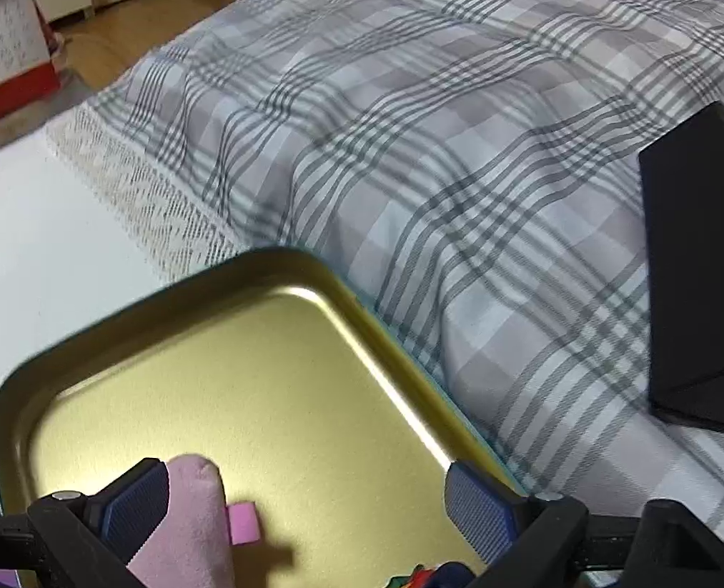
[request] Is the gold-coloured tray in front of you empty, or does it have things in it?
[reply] It has things in it
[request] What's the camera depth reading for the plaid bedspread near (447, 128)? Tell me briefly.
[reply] Depth: 29.0 cm.
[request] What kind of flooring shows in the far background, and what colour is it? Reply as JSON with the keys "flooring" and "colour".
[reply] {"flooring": "wood-look", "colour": "brown"}
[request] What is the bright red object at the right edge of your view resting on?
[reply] That object is black, not red; it's on the patterned fabric
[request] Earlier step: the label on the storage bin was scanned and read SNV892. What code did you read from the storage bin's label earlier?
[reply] The storage bin's label read SNV892.
